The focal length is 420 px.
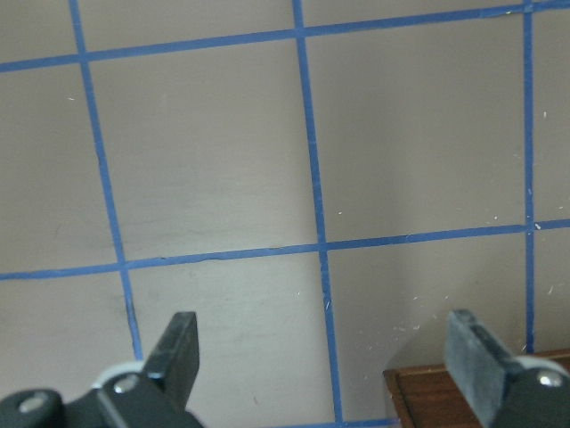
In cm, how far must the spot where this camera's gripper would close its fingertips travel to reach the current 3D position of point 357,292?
34.8

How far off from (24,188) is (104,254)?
0.118 meters

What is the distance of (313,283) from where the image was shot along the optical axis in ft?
1.626

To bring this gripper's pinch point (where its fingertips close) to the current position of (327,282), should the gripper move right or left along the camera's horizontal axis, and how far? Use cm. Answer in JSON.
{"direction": "right", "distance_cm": 3.0}

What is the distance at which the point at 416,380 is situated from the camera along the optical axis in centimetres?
48.3

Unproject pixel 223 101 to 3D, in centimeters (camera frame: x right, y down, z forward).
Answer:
(-7.5, -12.3, 46.0)

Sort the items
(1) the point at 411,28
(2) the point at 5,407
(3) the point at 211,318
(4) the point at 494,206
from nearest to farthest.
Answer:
(2) the point at 5,407 → (1) the point at 411,28 → (4) the point at 494,206 → (3) the point at 211,318

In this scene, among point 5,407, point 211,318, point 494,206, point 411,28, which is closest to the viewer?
point 5,407

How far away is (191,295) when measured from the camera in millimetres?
501

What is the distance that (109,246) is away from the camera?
492mm

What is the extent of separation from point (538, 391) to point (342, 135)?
39.4 cm

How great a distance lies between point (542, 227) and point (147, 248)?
1.510ft

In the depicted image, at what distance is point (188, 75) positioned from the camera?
45.5 cm

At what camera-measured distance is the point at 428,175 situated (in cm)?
47.1

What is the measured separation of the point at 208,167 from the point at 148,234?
4.27 inches

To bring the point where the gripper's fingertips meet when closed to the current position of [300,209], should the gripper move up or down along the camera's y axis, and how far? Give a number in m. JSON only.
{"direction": "up", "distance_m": 0.042}

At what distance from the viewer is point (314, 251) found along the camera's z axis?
1.603 feet

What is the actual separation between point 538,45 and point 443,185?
6.98 inches

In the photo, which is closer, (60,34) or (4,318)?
(60,34)

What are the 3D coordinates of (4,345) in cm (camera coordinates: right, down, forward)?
(-35.9, 16.5, 51.7)

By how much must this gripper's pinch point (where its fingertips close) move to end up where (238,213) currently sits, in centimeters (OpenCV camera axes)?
(-7.4, -3.8, 32.3)

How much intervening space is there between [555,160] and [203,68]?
1.326 feet

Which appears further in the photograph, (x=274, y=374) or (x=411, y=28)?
(x=274, y=374)

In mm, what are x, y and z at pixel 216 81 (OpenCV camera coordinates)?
(-82, -144, 456)

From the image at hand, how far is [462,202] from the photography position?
1.560ft

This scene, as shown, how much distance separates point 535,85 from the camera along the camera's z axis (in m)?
0.452

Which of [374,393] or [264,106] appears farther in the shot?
[374,393]
